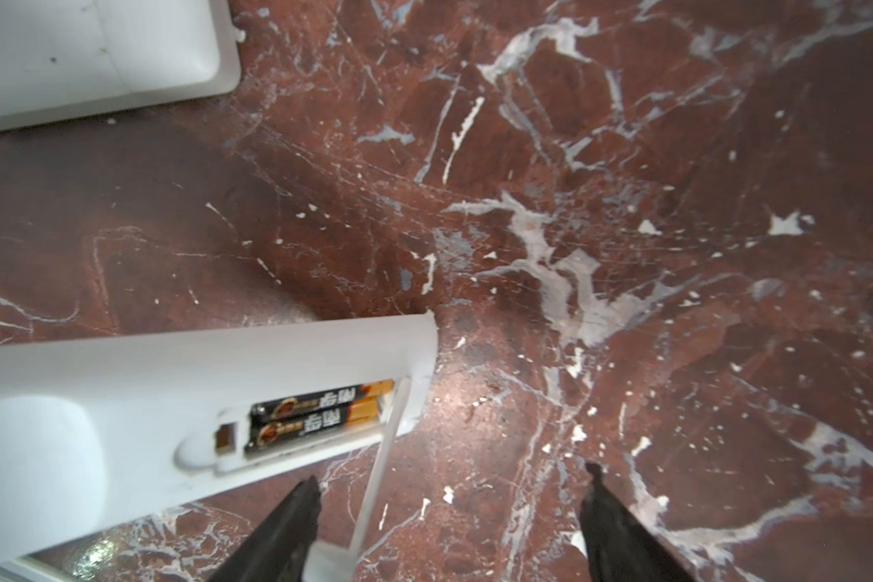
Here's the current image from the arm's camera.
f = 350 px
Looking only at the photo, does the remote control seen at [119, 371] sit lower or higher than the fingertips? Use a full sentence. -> In the photo, the remote control seen at [119, 371] appears higher than the fingertips.
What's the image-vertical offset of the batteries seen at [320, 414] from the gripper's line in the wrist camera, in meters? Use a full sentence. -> In the wrist view, the vertical jog that puts the tool tip in line with the batteries seen at [320, 414] is 0.007m up.
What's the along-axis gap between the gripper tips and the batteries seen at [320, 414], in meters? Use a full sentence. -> Looking down the gripper's axis, the fingertips are behind the batteries seen at [320, 414] by 0.022m.
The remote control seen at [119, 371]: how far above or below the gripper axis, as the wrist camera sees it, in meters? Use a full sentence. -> According to the wrist camera, the remote control seen at [119, 371] sits relative to the claw's center line at 0.039m up.
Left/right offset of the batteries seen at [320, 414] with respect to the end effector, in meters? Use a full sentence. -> Lining my fingers up with the batteries seen at [320, 414] takes a sideways move of 0.038m left.
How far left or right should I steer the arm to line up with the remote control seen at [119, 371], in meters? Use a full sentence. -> Seen from the wrist camera, the remote control seen at [119, 371] is offset from the fingertips by 0.071m left.
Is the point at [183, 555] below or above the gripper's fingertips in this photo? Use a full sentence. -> In the photo, the point at [183, 555] is below the gripper's fingertips.
